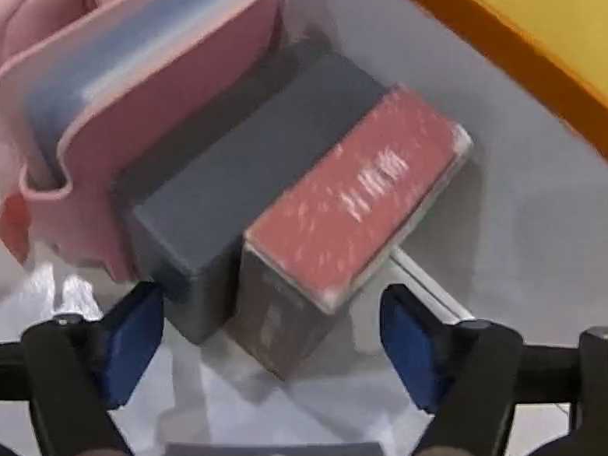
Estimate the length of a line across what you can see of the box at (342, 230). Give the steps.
True size ≈ 2.4 cm
Edge pixels: (291, 188), (382, 262)
Size in the image = √((382 - 291)² + (262 - 188)²) = 117 px
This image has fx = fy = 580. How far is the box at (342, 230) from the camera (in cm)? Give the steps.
Distance from the camera = focal length × true size / size in the image = 580 × 2.4 / 117 = 11.9 cm
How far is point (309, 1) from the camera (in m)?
0.15
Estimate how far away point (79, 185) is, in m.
0.12
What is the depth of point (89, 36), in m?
0.12
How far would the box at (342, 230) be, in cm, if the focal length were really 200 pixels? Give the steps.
Distance from the camera = focal length × true size / size in the image = 200 × 2.4 / 117 = 4.1 cm
